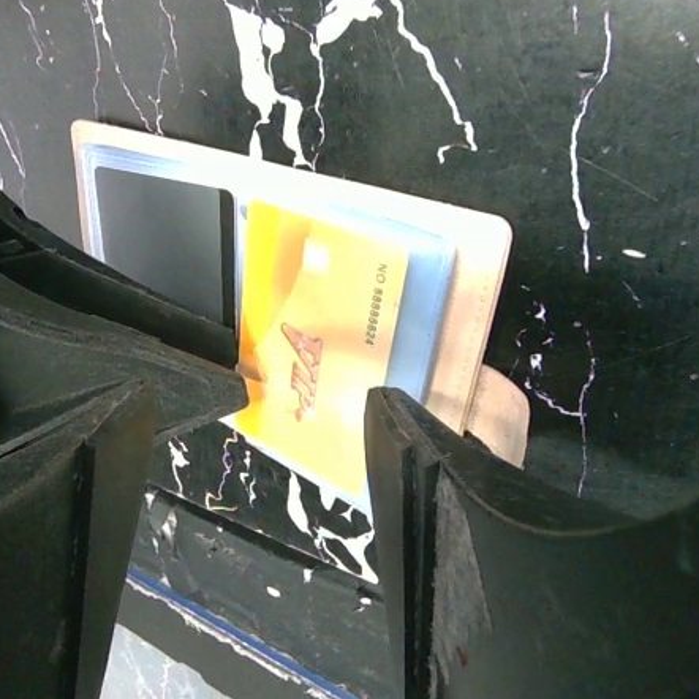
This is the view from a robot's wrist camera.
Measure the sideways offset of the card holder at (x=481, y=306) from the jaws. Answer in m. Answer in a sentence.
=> Relative to the jaws, the side-to-side position of the card holder at (x=481, y=306) is 0.057 meters right.
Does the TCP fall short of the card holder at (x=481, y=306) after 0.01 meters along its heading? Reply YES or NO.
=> YES
